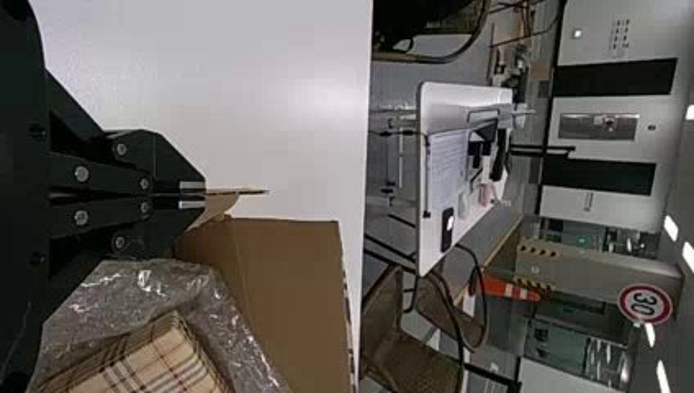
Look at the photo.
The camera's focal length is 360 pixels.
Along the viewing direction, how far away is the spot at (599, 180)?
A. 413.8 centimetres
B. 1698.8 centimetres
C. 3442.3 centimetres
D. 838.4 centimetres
D.
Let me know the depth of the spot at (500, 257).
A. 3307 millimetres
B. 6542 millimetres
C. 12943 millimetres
B.
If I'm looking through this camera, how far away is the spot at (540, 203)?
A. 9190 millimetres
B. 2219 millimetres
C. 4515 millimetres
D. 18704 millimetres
A.
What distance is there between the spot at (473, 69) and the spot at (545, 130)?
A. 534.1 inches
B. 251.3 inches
B.
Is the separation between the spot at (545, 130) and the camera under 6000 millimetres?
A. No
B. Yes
A.
